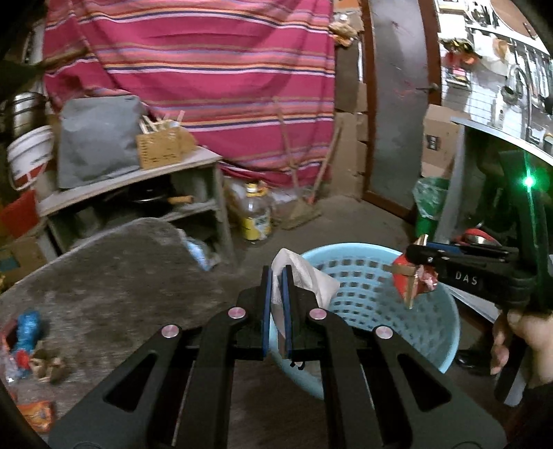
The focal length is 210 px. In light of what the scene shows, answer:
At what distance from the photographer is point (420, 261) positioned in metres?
0.17

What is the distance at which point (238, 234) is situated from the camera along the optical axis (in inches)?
49.18

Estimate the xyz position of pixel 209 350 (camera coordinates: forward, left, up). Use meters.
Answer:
(0.058, 0.022, -0.042)

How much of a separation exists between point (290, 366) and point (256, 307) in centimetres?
11.7

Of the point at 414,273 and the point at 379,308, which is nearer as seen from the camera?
the point at 414,273

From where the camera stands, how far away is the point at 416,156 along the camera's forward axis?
115.9 centimetres

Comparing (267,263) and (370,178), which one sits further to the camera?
(370,178)

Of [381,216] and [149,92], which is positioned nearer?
[149,92]

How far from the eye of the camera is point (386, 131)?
128.3 centimetres

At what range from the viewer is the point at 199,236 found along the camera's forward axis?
101.4cm

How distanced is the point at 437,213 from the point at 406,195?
61.1 cm

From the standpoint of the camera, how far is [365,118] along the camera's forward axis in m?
1.36

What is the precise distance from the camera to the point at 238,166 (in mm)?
1240

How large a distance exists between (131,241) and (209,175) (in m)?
0.49

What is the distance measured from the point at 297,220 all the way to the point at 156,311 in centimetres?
117.8

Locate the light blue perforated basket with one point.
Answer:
(446, 332)

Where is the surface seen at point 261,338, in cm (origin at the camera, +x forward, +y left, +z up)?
(6.9, 0.6, -4.3)

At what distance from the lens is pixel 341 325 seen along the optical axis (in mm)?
71
